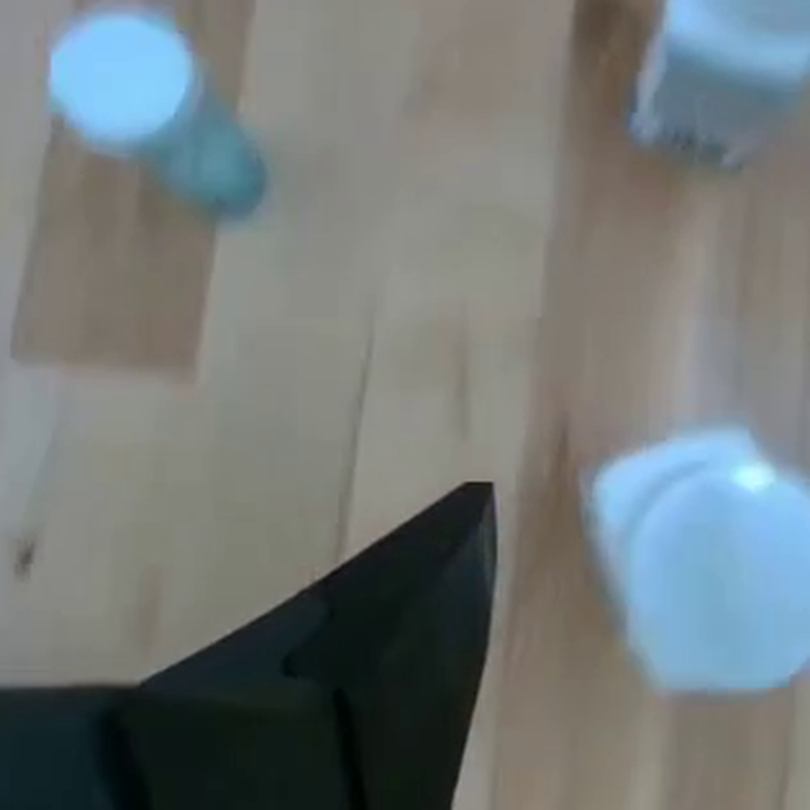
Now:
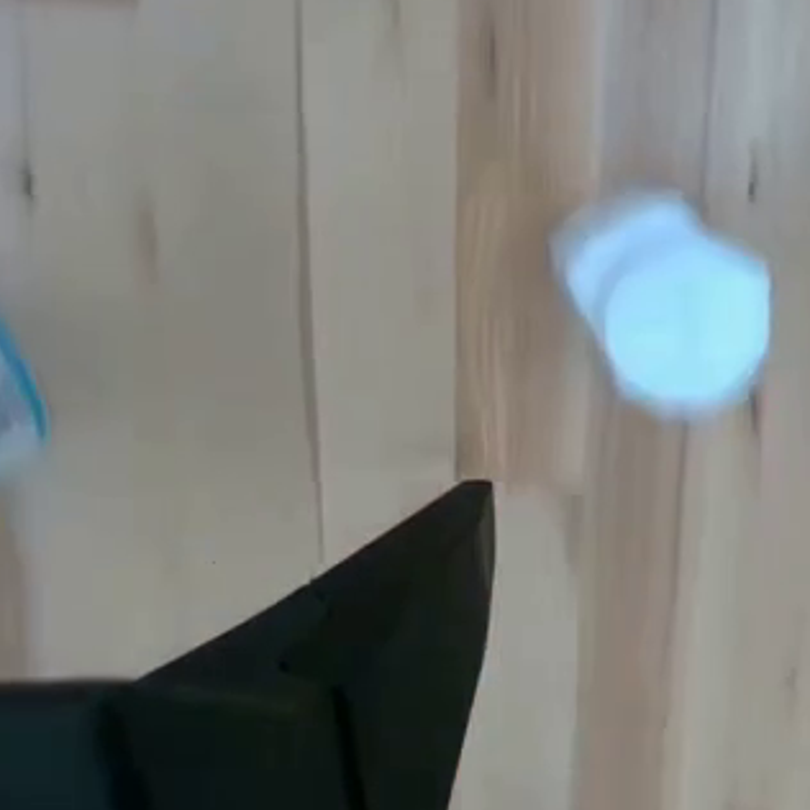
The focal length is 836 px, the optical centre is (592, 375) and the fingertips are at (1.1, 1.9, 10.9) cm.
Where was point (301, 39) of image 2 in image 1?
[358, 419]
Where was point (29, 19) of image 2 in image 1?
[77, 389]
